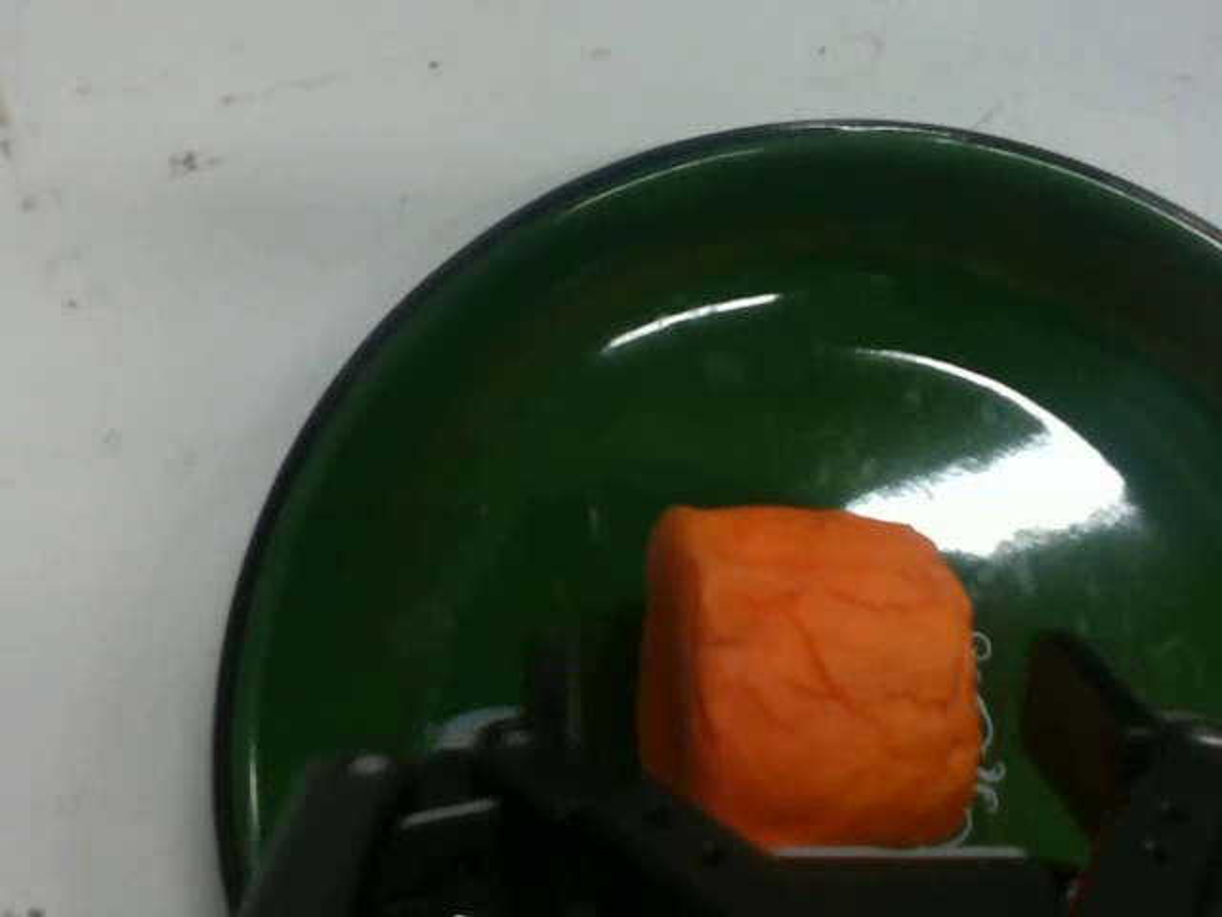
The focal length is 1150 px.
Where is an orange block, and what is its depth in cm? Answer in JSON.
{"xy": [802, 669], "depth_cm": 17.3}
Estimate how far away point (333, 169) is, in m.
0.251
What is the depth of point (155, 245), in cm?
24.5
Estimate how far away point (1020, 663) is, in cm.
21.8
